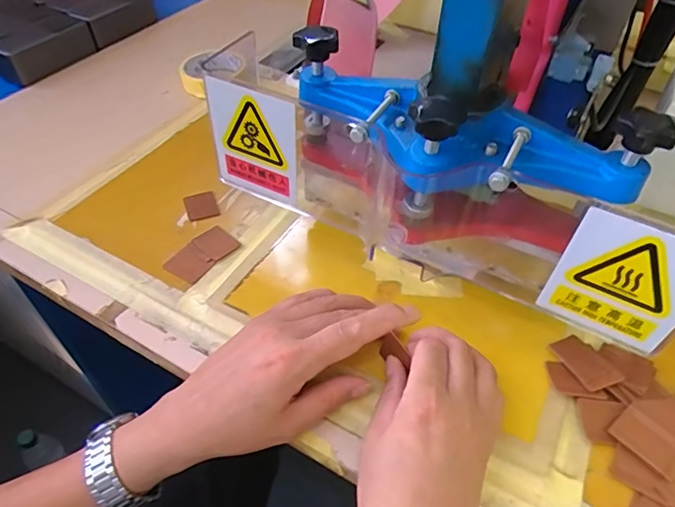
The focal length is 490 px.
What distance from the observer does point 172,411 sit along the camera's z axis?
1.112 feet

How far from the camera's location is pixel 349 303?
39.1 centimetres

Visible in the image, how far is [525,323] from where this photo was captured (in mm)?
421

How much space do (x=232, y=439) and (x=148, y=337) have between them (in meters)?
0.136

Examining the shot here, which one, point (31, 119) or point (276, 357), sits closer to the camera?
point (276, 357)

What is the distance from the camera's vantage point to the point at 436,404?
30.3 centimetres

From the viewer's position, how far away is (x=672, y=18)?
505mm

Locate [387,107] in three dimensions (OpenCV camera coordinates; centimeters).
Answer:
(3.7, -10.9, 36.3)

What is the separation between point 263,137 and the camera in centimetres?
38.4

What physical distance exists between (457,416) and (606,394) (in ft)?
0.482

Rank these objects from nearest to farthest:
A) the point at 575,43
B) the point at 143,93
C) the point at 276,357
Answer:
1. the point at 276,357
2. the point at 575,43
3. the point at 143,93

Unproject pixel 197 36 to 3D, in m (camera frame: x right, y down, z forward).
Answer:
(-0.242, -0.375, 0.841)

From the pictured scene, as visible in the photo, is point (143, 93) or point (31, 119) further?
point (143, 93)

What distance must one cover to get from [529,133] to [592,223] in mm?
81

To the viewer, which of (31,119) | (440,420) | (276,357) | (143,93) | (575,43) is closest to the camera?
(440,420)

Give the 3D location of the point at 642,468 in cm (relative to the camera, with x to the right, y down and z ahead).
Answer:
(21.2, 14.9, 33.9)

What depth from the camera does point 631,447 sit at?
0.348 m

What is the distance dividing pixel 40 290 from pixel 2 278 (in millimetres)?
679

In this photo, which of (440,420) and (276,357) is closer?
(440,420)

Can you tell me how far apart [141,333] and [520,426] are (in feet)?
1.022

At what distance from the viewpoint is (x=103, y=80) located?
0.727 meters

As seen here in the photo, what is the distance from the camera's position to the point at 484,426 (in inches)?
12.59

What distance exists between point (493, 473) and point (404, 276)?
0.178 metres
